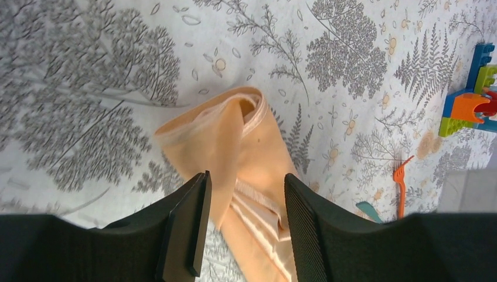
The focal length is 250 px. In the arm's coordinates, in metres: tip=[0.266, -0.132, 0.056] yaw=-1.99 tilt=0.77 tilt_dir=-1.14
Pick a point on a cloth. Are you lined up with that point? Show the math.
Cloth: at (112, 64)
Where the gripper would land if lowered straight down: (228, 163)
Gap right in the picture: about -0.057 m
Gap up in the picture: about 0.062 m
Picture right, in the arm's axes = (cos(yaw), sin(yaw)) = (cos(-1.99), sin(-1.99)) = (-0.407, -0.913)
Picture up, in the arm's axes = (-sin(yaw), cos(yaw)) = (0.913, -0.407)
Move = gap right * picture right + gap up * picture up = -0.057 * (-0.407, -0.913) + 0.062 * (0.913, -0.407) = (0.080, 0.027) m
Target = tip + move = (0.266, -0.132) + (0.080, 0.027) = (0.346, -0.105) m
Length of the move = sqrt(0.080^2 + 0.027^2) = 0.084 m
Lined up (within 0.02 m)? 0.084 >= 0.02, so no
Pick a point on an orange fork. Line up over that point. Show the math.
Orange fork: at (399, 173)
Where the gripper would land if lowered straight down: (228, 163)
Gap right in the picture: about 0.281 m
Gap up in the picture: about -0.086 m
Picture right, in the arm's axes = (cos(yaw), sin(yaw)) = (cos(-1.99), sin(-1.99)) = (-0.407, -0.913)
Picture up, in the arm's axes = (-sin(yaw), cos(yaw)) = (0.913, -0.407)
Move = gap right * picture right + gap up * picture up = 0.281 * (-0.407, -0.913) + (-0.086) * (0.913, -0.407) = (-0.193, -0.222) m
Target = tip + move = (0.266, -0.132) + (-0.193, -0.222) = (0.073, -0.354) m
Length of the move = sqrt((-0.193)^2 + (-0.222)^2) = 0.294 m
Already lined up (within 0.02 m)? 0.294 >= 0.02, so no
